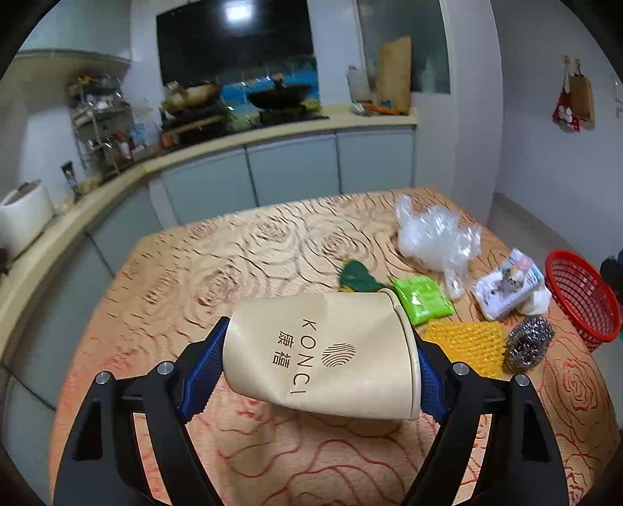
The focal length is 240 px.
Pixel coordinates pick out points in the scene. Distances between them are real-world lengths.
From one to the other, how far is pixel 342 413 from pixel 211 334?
64 mm

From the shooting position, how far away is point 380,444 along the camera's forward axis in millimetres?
129

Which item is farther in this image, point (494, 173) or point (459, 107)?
point (494, 173)

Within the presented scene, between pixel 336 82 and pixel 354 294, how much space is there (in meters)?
1.517

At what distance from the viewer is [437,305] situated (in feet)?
0.681

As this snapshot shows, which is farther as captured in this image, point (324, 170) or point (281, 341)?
point (324, 170)

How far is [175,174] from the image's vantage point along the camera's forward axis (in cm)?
80.3

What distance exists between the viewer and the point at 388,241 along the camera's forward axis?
0.319 metres

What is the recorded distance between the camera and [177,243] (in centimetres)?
38.7

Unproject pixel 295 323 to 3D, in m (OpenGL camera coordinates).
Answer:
(-0.007, -0.028, -0.103)

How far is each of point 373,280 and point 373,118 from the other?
89.1cm

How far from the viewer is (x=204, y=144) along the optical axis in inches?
30.50

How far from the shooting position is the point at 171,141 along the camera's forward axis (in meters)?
1.071

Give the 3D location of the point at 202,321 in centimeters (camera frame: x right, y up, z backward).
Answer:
(-12.1, -6.9, -24.1)

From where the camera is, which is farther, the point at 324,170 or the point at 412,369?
the point at 324,170

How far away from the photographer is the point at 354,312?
10.5 centimetres

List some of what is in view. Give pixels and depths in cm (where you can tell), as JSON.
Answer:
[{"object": "yellow mesh scrubber", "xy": [465, 344]}, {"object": "beige paper cup", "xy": [323, 350], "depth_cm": 9.4}, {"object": "crumpled clear plastic bag", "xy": [436, 237]}, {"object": "tissue pack", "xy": [506, 284], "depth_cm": 17.8}, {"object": "table", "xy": [233, 272], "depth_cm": 30.3}, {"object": "green packet", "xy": [422, 297], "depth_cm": 21.5}]

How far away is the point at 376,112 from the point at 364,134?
185 mm
